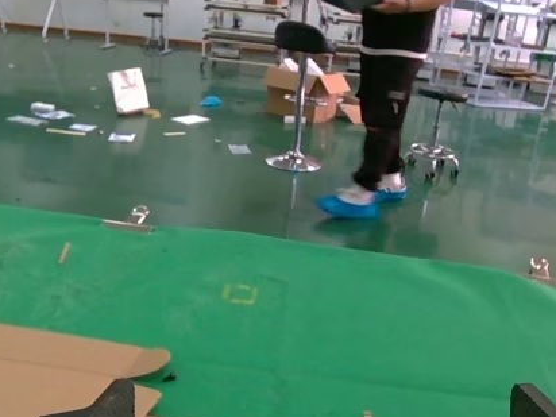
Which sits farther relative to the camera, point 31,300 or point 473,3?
point 473,3

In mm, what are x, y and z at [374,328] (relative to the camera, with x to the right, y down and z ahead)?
(106, 131, 589)

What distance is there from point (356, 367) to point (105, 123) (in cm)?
323.3

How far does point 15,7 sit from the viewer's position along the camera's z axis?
5191 millimetres

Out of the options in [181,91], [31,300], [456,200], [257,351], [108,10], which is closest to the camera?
[257,351]

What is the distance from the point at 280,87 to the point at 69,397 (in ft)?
12.241

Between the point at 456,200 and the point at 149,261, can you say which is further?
the point at 456,200

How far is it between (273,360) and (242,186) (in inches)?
87.22

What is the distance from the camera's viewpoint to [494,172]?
125.18 inches

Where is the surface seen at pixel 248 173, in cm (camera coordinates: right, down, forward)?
(-15.8, -19.5, 290.0)

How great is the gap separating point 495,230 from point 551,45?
2858mm

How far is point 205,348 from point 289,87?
3.607 meters

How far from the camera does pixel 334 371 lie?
520 millimetres

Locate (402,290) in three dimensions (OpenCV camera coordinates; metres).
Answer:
(0.156, 0.102, 0.664)

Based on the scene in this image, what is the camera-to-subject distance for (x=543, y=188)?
9.783ft

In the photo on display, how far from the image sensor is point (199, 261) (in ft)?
2.273

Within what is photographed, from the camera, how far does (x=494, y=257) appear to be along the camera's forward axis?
2234 millimetres

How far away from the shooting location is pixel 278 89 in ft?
13.207

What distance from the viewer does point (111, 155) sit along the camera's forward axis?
9.673 ft

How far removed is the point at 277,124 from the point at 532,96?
2636mm

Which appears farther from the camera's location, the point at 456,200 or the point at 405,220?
the point at 456,200

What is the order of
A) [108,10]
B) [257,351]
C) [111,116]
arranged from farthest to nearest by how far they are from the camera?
[108,10] > [111,116] > [257,351]

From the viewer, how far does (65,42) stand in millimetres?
5376
